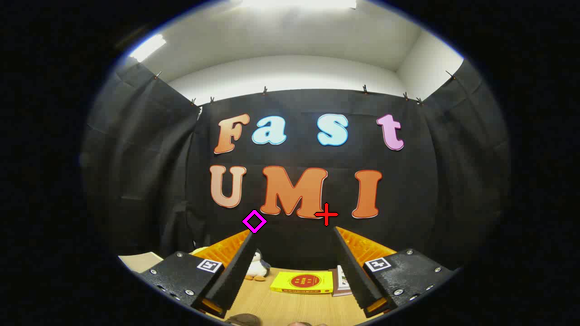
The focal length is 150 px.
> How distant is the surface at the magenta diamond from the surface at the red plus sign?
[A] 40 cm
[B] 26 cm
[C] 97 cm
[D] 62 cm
[A]
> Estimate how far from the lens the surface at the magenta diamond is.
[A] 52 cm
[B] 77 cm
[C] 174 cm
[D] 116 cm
[B]
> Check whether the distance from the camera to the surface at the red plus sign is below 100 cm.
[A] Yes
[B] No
[A]
